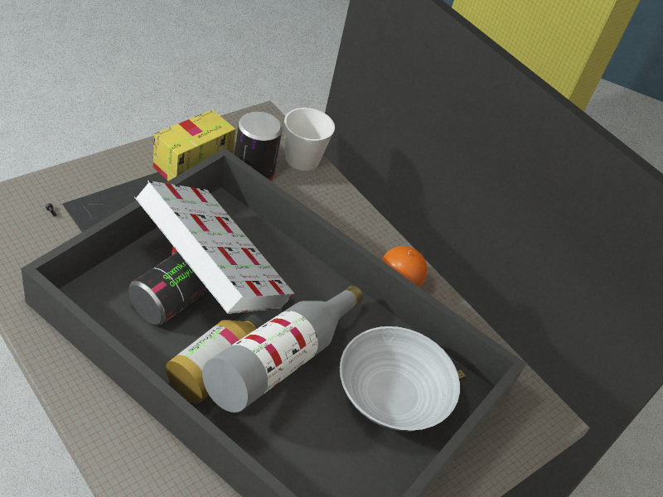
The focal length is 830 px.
Measured from the camera, the can at (258, 142) is 1.37 m away.
The book at (215, 248) and the box at (191, 143) are 0.27 m apart.
In this image, the depth of the box at (191, 143) is roughly 1.37 m.
Between the cup at (307, 127) and pixel (505, 351), the one more in the foreground is pixel (505, 351).
Judging by eye, the book at (215, 248) is 1.17 m from the camera.
The cup at (307, 127) and the can at (258, 142) are 0.16 m apart.
From where the picture was taken, pixel (263, 311) is about 1.26 m away.
